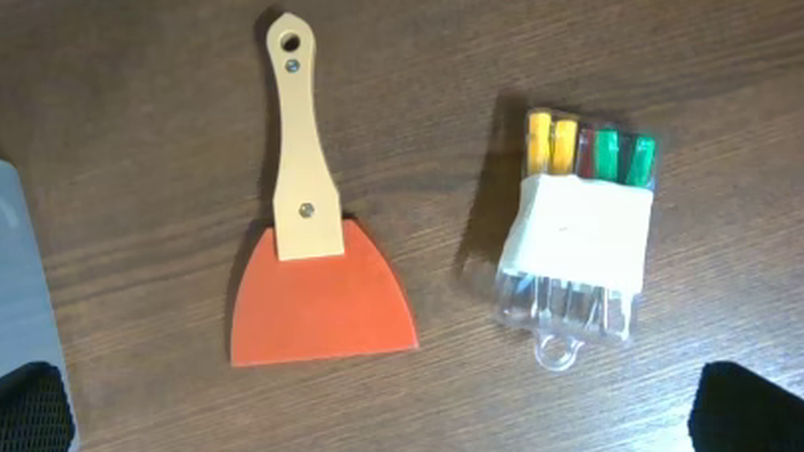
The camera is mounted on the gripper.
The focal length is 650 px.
Input: As seen in the frame, should the orange scraper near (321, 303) be carried up or down to reach the wooden handle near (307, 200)?
Output: Up.
Input: On which side of the gripper's jaws does the orange scraper appear in the photo, left or right?
Output: Left.
Input: Determine whether the wooden handle lies to the right or left of the gripper in image coordinates.
Output: Left.
